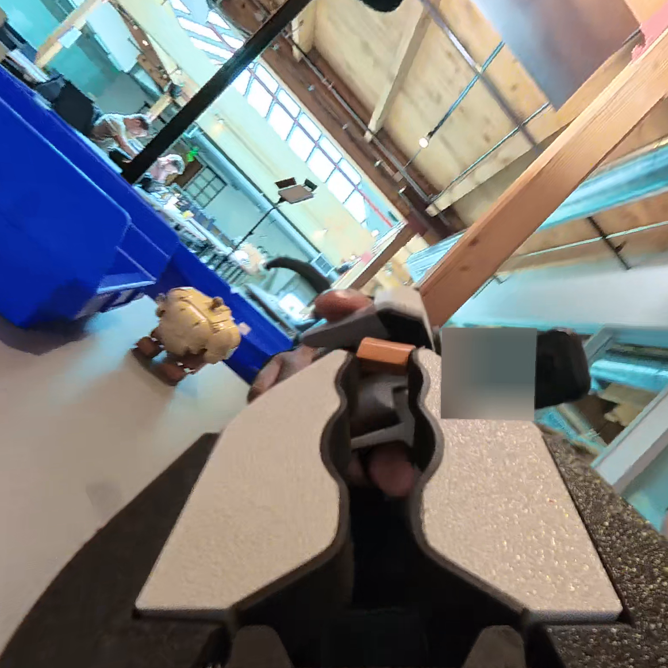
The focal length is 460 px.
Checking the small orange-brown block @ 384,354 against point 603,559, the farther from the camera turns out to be the small orange-brown block @ 384,354.
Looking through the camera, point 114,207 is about 12 in away.
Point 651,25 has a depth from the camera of 80 in.
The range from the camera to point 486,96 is 167 in.
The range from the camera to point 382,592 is 10 in.
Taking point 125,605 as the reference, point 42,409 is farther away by 8 in.
